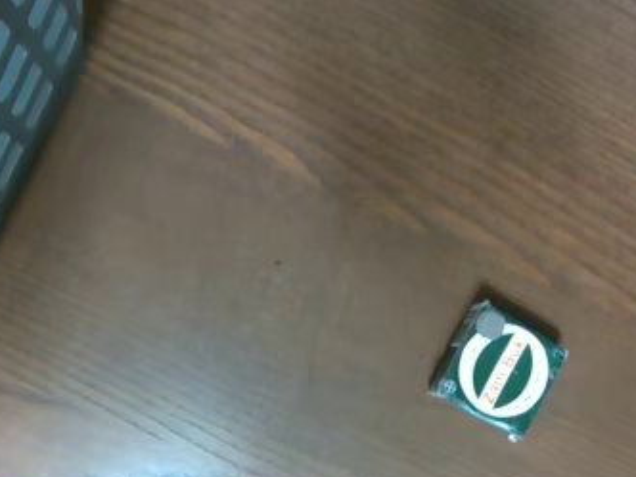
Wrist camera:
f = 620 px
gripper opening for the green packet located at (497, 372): 67 millimetres
